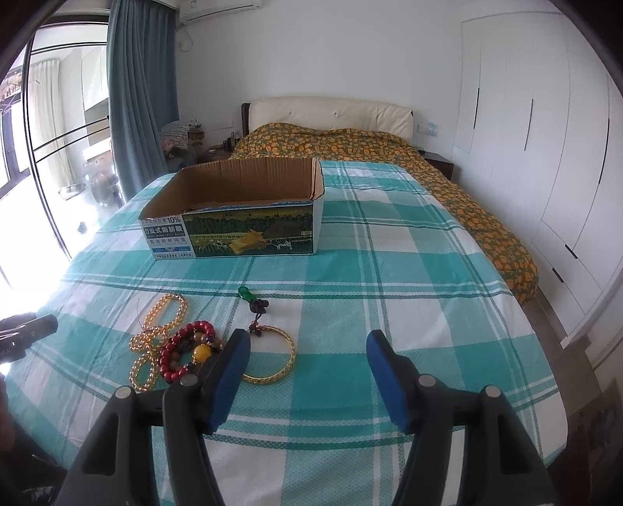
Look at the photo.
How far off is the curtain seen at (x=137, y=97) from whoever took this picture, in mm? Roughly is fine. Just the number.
1107
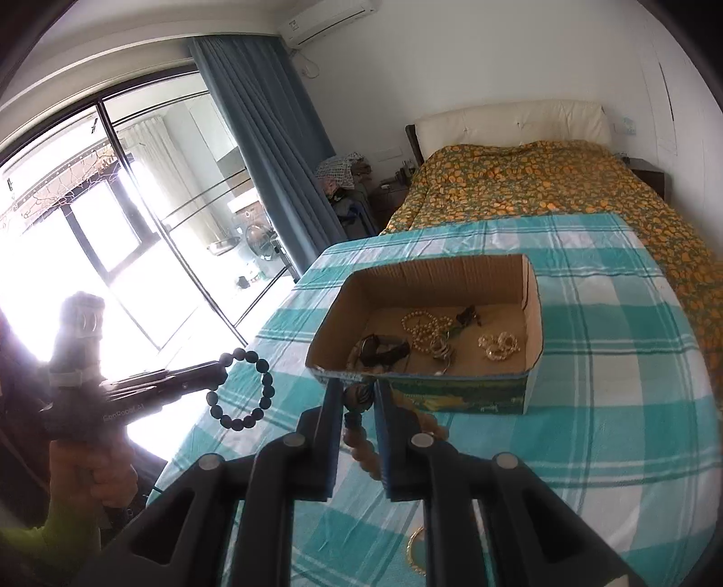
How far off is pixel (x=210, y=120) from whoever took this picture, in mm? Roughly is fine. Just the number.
2006
